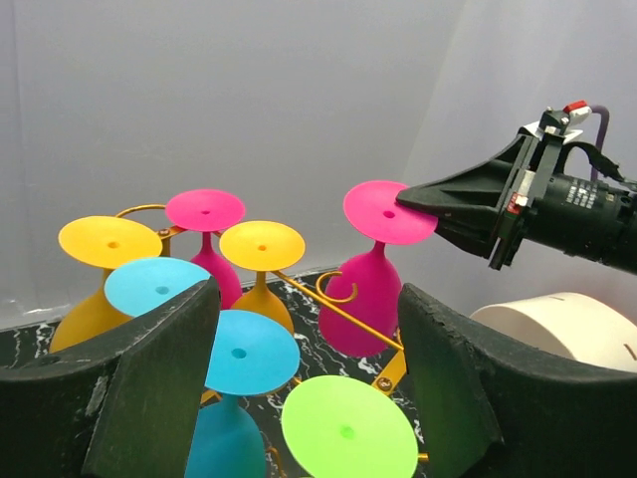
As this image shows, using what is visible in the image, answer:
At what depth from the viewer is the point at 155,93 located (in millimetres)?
608

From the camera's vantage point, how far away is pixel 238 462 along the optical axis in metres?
0.259

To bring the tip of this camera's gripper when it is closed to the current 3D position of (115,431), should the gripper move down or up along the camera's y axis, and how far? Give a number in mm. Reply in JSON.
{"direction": "down", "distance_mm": 17}

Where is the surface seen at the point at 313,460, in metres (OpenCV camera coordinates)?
(0.001, 0.105, 0.185)

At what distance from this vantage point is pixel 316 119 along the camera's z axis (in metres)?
0.787

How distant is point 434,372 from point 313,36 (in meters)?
0.718

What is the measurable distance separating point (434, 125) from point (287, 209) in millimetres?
388

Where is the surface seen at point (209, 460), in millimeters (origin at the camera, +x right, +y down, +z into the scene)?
(-66, 143, 252)

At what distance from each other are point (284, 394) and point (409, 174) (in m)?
0.610

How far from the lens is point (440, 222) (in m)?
0.316

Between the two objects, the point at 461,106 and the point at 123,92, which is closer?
the point at 123,92

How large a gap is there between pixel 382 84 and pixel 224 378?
762 millimetres

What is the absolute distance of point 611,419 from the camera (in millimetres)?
47

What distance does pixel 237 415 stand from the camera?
26.7 centimetres

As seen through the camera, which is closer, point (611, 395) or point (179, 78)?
point (611, 395)

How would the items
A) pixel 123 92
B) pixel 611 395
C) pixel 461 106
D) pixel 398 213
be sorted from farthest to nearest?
1. pixel 461 106
2. pixel 123 92
3. pixel 398 213
4. pixel 611 395

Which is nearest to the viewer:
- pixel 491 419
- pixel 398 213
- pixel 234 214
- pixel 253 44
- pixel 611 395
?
pixel 611 395

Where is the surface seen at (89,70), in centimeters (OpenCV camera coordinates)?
(-31.5, -24.3, 54.6)

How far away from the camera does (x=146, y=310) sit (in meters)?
0.254

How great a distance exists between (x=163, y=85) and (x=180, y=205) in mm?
328

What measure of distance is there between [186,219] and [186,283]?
0.307 ft

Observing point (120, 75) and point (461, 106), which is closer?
point (120, 75)

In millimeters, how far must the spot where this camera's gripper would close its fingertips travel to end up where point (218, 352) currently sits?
115

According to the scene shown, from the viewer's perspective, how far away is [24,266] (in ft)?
2.036

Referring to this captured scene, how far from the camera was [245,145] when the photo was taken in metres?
0.734

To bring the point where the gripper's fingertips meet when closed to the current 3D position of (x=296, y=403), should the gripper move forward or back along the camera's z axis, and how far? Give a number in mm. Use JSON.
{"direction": "forward", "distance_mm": 63}

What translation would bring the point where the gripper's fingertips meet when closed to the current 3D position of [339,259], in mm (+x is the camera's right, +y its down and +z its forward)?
(78, 28, 887)
